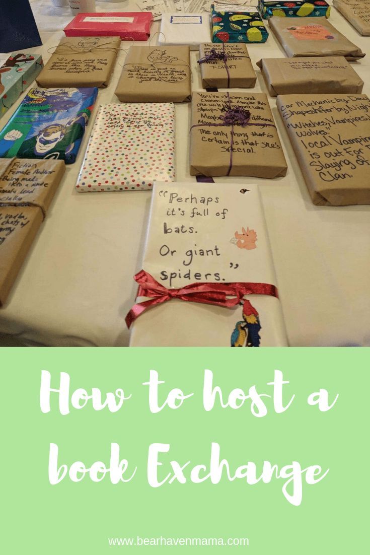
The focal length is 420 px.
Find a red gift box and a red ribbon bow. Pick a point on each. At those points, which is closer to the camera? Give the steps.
Red gift box: pixel (111, 25), depth: about 97.7 cm
Red ribbon bow: pixel (195, 294), depth: about 46.7 cm
Depths: 46.7 < 97.7
Answer: red ribbon bow
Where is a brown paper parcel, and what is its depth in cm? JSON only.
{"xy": [309, 76], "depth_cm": 77.1}
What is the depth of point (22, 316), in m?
0.492
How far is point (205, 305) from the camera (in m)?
0.469
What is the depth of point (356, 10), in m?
1.070
